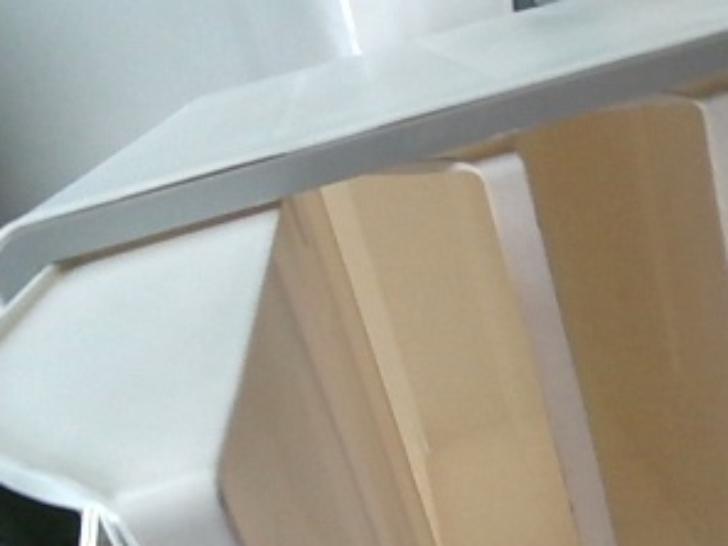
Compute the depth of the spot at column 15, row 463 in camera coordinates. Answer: 5.4 inches
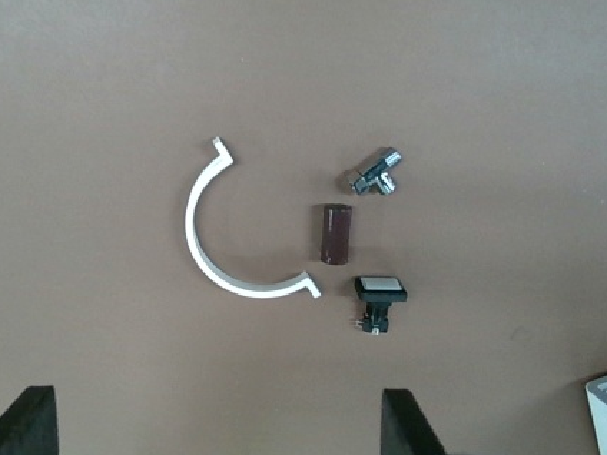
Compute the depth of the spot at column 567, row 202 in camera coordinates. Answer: 25.2 inches
